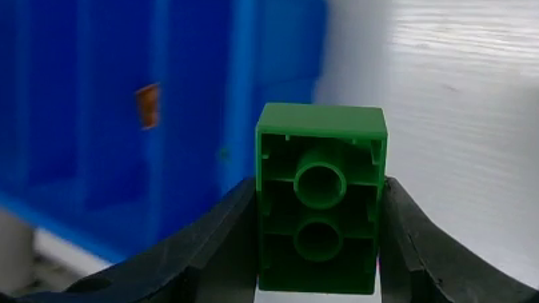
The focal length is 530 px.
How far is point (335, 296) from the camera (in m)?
0.362
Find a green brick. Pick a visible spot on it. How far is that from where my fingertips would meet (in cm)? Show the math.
Where the fingertips would meet: pixel (319, 190), depth ≈ 14.9 cm
Green brick: pixel (320, 154), depth ≈ 13.0 cm
Forward = object depth − fingertip depth = 13.0 − 14.9 = -1.9 cm
Right of the fingertips ≈ 0.1 cm
Down from the fingertips ≈ -1.1 cm
Total distance = √(forward² + right² + down²) = √((-1.9)² + 0.1² + (-1.1)²) = 2.2 cm
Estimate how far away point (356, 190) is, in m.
0.139
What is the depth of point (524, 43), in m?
0.280
